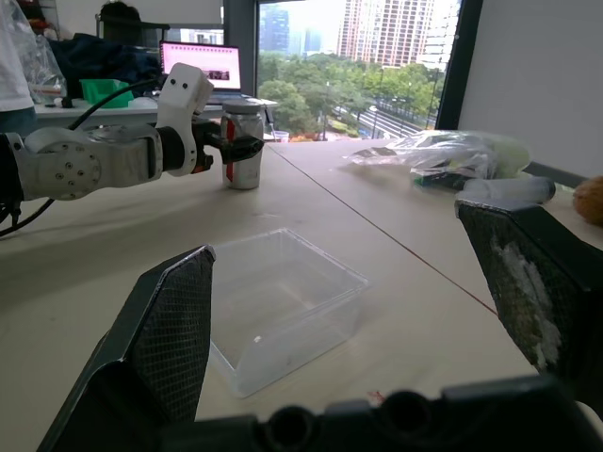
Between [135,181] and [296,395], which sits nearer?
[296,395]

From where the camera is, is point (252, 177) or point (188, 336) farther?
point (252, 177)

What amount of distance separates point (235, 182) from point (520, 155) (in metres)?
0.480

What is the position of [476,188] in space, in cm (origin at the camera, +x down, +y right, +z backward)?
(-5.9, 27.4, -56.1)

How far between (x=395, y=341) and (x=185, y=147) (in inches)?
12.07

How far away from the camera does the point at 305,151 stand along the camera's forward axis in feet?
2.480

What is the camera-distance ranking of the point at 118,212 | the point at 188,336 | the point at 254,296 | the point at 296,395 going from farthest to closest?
the point at 118,212 → the point at 254,296 → the point at 296,395 → the point at 188,336

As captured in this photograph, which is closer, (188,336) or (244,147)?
(188,336)

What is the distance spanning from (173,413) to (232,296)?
0.785 ft

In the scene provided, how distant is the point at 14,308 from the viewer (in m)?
0.272

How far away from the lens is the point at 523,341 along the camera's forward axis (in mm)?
74

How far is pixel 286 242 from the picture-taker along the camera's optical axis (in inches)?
13.78

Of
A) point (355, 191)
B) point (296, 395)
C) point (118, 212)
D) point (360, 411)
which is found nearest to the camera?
point (360, 411)

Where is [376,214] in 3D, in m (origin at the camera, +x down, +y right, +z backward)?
(-0.017, 0.105, -0.489)

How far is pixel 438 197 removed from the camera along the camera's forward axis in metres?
0.575

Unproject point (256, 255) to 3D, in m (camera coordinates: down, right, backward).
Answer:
(0.026, -0.036, -0.333)

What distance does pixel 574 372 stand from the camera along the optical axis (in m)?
0.061

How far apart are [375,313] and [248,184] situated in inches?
11.94

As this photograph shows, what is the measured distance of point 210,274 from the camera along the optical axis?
0.099 meters

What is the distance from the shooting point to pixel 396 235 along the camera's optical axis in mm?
435

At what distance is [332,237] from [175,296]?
13.35 inches

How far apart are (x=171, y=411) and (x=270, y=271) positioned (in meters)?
0.262

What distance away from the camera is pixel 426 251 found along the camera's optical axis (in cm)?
40.4
